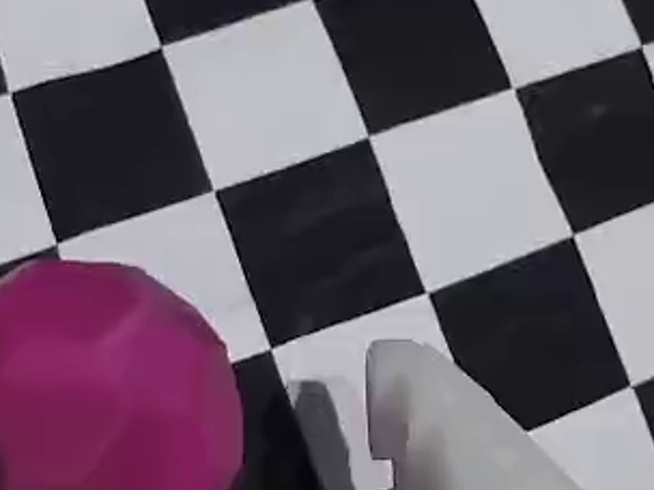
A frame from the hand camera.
| the pink ball located at column 78, row 426 depth (cm) | 10.2 |
| viewer distance to the spot at pixel column 104, row 177 (cm) | 14.0 |
| the spot at pixel column 26, row 205 depth (from camera) (cm) | 13.9 |
